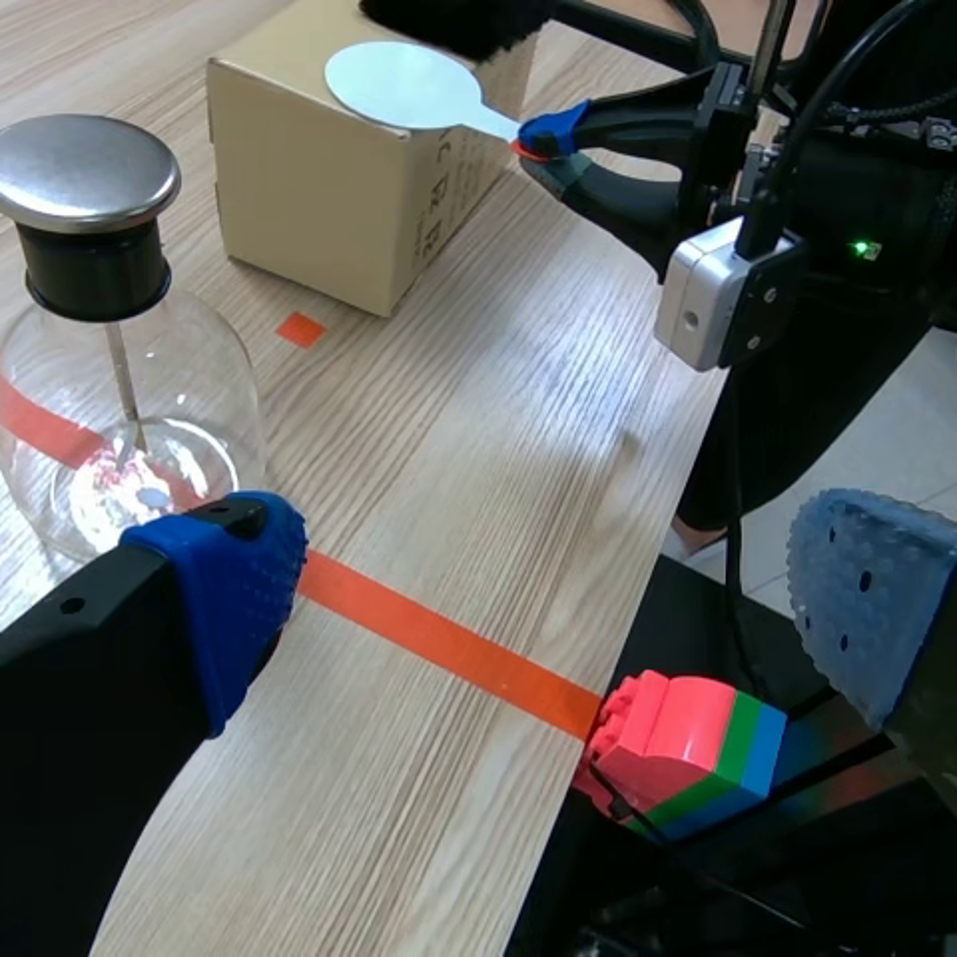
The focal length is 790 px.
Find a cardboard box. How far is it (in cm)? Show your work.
Position in the image: (343, 204)
Edge pixels: (210, 62), (442, 248)
Apparent size = √((442 − 210)² + (248 − 62)²) = 297 px
Actual size ≈ 14.5 cm
Depth = focal length × actual size ÷ apparent size = 790 × 14.5 ÷ 297 = 38.6 cm
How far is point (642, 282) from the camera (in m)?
0.470
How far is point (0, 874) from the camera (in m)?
0.071
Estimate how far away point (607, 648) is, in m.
0.328
